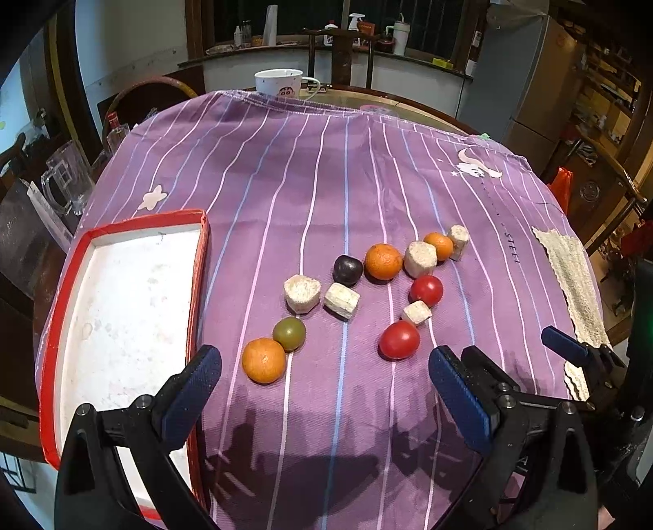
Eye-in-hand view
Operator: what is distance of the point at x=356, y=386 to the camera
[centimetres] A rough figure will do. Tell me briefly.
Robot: From the viewpoint of this photo, the point at x=356, y=386 is 19cm away.
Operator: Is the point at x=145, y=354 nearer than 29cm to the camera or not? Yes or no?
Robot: yes
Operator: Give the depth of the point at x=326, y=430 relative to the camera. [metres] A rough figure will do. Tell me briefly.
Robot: The z-distance from the camera to the point at x=326, y=430 is 0.17m.
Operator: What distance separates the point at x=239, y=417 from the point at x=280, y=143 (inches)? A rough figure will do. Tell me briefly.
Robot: As the crow flies, the point at x=239, y=417 to the point at x=280, y=143 is 16in.
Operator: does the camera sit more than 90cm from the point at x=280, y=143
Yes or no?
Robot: no
